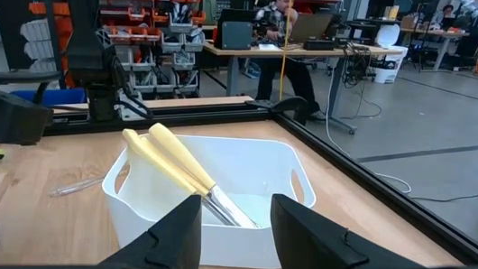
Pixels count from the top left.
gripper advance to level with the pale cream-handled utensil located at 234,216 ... 6.9 in
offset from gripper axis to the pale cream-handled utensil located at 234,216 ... right: 0.7 in, then down: 4.5 in
